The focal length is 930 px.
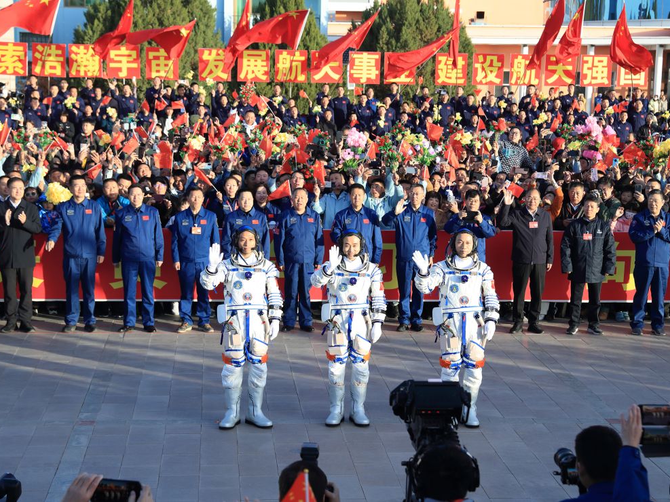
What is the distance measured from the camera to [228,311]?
837 centimetres

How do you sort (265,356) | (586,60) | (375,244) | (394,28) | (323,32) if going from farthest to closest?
(323,32), (394,28), (586,60), (375,244), (265,356)

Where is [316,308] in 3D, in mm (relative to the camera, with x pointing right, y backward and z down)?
(-256, -12946, 800)

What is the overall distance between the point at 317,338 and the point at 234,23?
31.3m

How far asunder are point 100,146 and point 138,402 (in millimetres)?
10177

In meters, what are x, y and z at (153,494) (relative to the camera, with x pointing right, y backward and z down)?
(-1.32, -6.77, 1.77)

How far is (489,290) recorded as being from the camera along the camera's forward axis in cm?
857

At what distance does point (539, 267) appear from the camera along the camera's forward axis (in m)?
12.0

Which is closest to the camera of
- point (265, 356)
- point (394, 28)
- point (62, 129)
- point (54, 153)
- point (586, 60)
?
point (265, 356)

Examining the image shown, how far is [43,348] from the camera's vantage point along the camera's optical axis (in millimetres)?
10902

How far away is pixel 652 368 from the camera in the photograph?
10.5m

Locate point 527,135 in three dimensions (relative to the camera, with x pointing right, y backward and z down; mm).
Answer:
(4518, -21735, -2713)

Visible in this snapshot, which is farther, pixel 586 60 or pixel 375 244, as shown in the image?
pixel 586 60

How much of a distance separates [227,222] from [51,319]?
9.20ft

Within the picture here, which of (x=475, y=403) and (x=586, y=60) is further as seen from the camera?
(x=586, y=60)

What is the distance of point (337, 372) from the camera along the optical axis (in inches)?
332

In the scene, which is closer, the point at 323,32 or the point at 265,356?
the point at 265,356

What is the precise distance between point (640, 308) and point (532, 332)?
4.69 feet

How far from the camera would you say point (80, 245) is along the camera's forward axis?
1150 cm

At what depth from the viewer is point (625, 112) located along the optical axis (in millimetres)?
23320

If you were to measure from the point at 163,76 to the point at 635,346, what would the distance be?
594 inches

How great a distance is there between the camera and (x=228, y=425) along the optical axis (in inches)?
325

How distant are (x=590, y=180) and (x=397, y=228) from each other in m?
4.36
